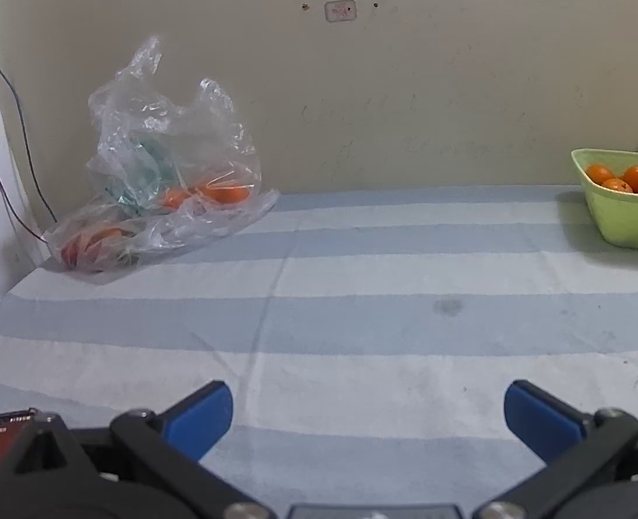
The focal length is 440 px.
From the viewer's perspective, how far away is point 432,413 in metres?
0.219

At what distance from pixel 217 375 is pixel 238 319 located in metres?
0.060

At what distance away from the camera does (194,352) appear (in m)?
0.303

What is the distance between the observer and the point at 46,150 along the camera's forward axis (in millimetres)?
596

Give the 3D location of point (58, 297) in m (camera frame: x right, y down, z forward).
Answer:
(-0.292, 0.037, 0.421)

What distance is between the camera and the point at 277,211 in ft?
1.683

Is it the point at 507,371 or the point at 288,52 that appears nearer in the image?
the point at 507,371

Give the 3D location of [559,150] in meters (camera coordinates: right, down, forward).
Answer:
(0.294, -0.141, 0.471)

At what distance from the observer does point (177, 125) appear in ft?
1.630

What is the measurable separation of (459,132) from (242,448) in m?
0.428

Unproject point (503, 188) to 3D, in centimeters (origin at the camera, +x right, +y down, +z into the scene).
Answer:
(21.8, -8.8, 48.4)

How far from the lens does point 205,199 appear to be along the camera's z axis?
0.462 m

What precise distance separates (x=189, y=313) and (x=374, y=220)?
0.684 ft

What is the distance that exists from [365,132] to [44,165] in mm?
525

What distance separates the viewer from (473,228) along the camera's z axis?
394 millimetres

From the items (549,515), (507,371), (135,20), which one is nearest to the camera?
(549,515)

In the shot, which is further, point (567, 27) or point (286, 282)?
point (567, 27)

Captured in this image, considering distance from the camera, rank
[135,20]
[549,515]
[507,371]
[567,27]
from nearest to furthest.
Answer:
[549,515], [507,371], [567,27], [135,20]

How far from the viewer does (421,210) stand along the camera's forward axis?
17.81 inches

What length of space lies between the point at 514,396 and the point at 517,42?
449 mm

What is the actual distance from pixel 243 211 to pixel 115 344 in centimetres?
21.7

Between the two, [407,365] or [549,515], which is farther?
[407,365]

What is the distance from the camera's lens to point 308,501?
0.187 metres
